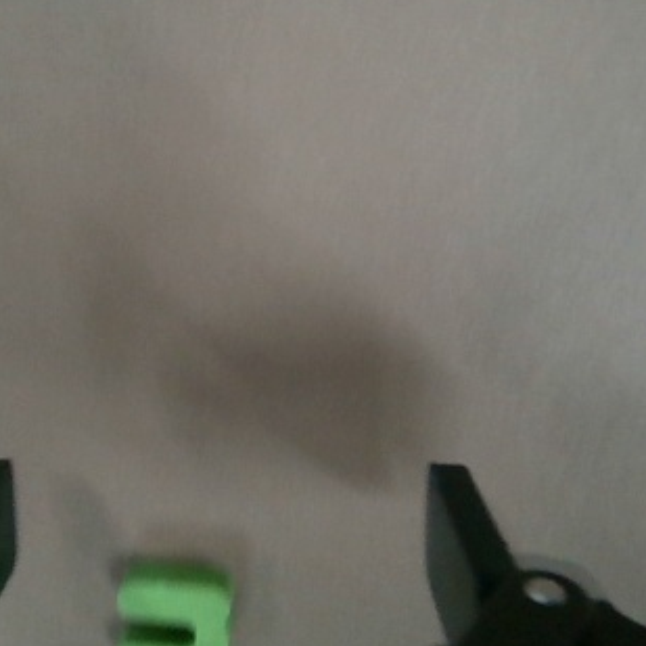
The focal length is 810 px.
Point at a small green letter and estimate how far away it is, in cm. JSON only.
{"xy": [172, 626], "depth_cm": 16.9}
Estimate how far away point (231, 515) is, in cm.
16.6
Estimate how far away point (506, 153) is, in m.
0.155
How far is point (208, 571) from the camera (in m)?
0.167
